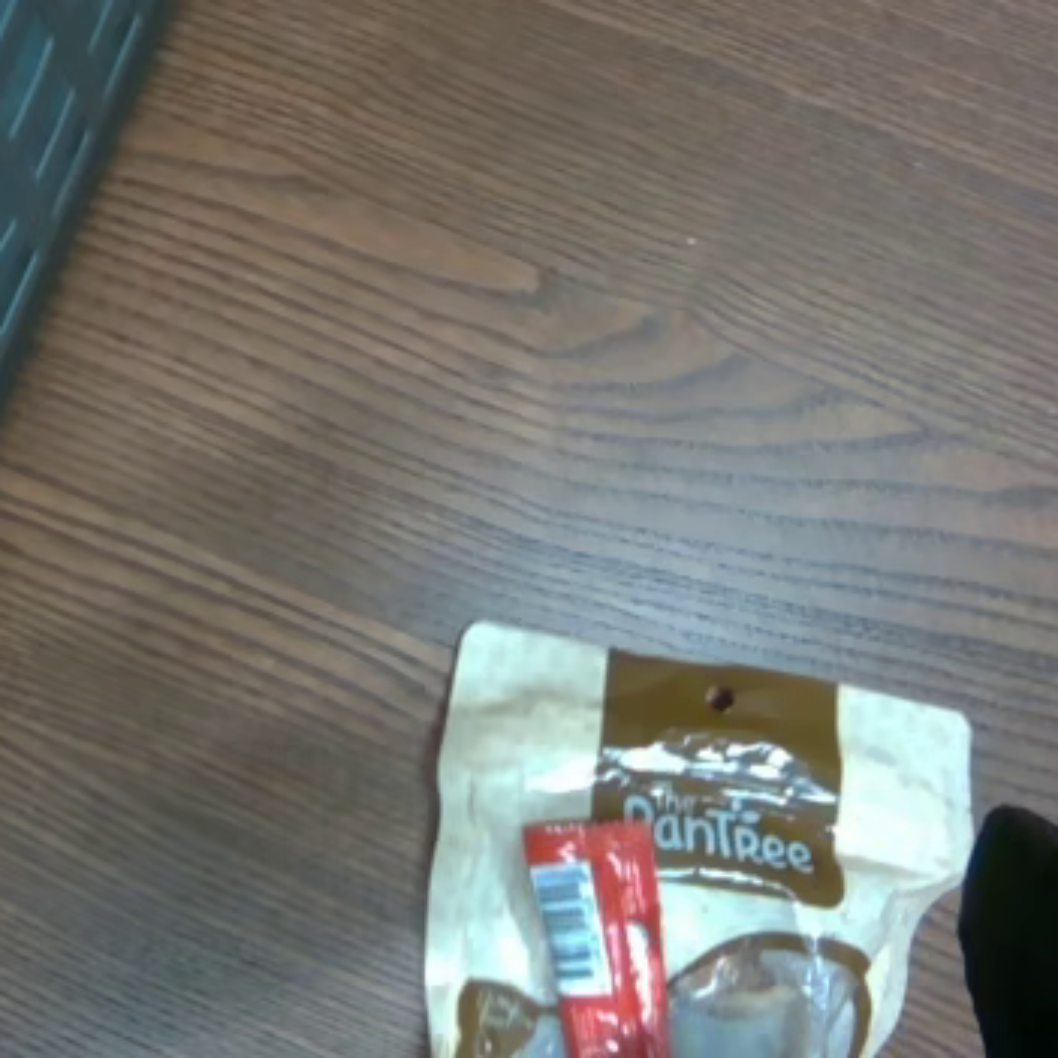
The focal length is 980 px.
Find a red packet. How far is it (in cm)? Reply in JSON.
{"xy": [589, 860], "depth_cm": 27.8}
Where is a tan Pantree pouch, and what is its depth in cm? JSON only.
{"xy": [791, 776], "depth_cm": 28.6}
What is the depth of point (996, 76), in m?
0.328
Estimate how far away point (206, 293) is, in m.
0.311
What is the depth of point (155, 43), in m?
0.318
